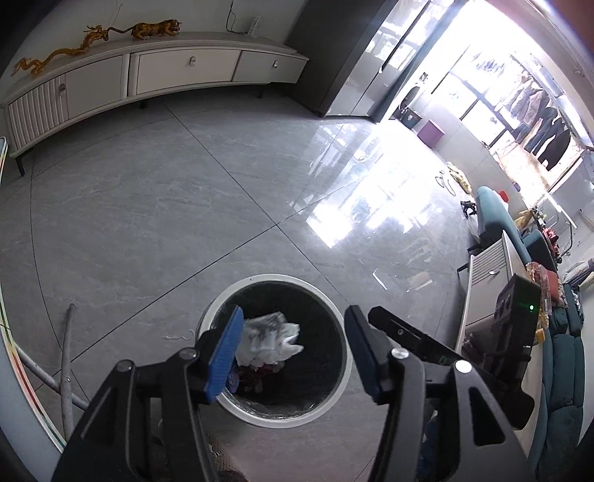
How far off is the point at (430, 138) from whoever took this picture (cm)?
265.1 cm from the camera.
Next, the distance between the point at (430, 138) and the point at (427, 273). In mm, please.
It comes to 2743 mm.
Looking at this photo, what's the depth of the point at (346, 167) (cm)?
Maybe 121.2 cm.
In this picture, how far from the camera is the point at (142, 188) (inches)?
About 25.1 in.
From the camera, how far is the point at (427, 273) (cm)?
Close to 103.6 cm.
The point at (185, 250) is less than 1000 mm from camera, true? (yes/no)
yes
